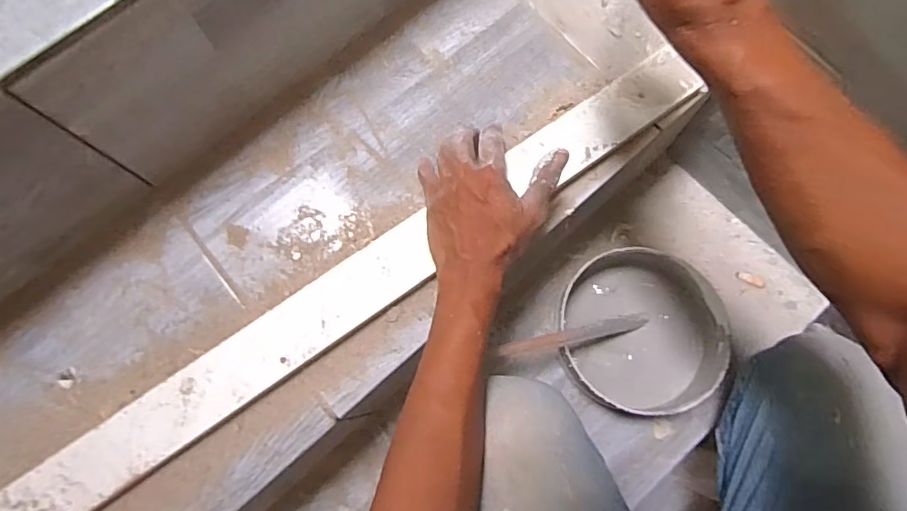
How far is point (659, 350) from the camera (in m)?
0.574
